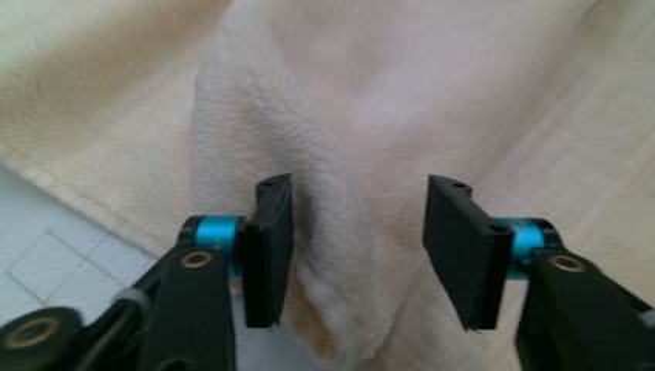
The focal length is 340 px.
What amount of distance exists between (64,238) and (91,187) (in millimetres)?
24

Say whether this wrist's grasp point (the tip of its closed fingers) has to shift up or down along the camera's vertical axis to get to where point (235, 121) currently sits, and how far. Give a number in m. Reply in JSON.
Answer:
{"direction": "up", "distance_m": 0.031}

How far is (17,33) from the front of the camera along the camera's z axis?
0.668 feet

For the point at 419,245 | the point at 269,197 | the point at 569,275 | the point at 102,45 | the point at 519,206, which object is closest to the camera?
the point at 569,275

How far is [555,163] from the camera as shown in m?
0.150

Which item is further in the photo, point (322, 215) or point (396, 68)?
point (396, 68)

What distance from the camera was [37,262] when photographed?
0.134 m

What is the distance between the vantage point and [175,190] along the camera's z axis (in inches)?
5.84

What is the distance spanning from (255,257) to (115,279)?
0.297ft

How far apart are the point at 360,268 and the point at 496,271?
0.132 ft

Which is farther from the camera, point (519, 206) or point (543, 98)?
point (543, 98)

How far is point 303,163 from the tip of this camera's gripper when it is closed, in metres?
0.023

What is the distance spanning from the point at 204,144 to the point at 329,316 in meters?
0.076

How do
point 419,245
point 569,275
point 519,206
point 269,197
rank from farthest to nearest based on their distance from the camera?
point 519,206, point 419,245, point 269,197, point 569,275

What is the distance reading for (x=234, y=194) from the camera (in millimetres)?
119

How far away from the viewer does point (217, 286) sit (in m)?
0.061

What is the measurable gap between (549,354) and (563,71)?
168 mm

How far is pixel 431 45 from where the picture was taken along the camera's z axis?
18.0 centimetres

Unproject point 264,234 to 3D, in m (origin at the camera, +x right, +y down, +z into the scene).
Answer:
(-0.014, 0.011, 0.073)

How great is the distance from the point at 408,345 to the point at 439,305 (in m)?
0.016

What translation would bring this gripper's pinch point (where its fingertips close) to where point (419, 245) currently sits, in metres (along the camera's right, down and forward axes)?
(0.023, 0.013, 0.005)

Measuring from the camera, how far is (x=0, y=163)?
0.157 metres

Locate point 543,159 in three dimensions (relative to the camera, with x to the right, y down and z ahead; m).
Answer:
(0.098, -0.012, 0.152)

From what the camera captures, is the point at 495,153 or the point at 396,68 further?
the point at 396,68

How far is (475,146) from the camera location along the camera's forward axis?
14.5cm

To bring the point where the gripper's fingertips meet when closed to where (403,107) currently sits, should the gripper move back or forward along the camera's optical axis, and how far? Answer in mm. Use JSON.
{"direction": "forward", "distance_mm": 46}

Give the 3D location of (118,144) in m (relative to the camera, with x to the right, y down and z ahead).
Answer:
(-0.102, -0.020, 0.162)
